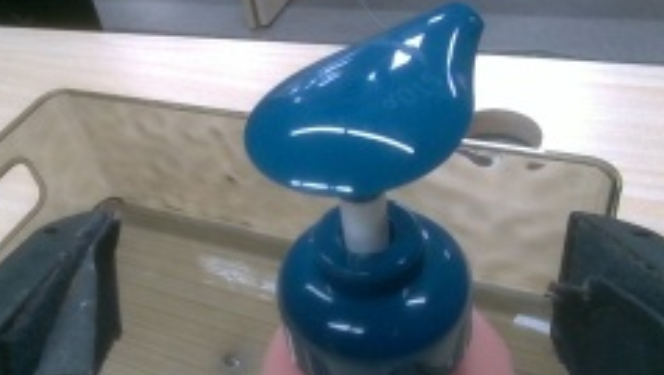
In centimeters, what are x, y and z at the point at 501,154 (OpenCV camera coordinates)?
(6.2, -1.2, 22.9)

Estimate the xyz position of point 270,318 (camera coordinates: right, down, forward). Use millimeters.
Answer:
(-28, 60, 274)

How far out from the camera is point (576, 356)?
95 millimetres

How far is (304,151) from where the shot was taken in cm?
8.7

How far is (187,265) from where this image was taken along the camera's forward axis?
0.304 meters

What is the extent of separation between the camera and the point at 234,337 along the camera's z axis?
269 mm

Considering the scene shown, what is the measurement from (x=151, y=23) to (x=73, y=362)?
2085 mm

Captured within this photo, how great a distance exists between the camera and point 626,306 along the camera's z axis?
8.4 centimetres

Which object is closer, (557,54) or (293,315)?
(293,315)

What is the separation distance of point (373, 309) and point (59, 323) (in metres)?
0.054

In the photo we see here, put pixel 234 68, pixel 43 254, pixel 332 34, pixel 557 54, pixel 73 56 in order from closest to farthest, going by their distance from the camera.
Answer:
1. pixel 43 254
2. pixel 234 68
3. pixel 73 56
4. pixel 557 54
5. pixel 332 34

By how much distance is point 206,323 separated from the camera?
0.275 meters

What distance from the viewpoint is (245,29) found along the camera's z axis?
1864 millimetres

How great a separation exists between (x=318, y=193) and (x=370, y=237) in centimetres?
2.0

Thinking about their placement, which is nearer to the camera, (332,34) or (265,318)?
(265,318)

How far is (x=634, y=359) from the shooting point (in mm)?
82

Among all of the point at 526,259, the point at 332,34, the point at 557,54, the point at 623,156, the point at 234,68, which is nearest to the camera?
the point at 526,259

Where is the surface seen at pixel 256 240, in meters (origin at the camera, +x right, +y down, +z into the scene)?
(-0.039, 0.028, 0.311)

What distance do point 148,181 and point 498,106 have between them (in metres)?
0.209

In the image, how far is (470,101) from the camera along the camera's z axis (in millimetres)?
94

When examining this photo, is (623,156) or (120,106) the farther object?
(623,156)

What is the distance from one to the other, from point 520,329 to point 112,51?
0.391 meters

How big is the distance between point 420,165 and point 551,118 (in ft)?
0.957
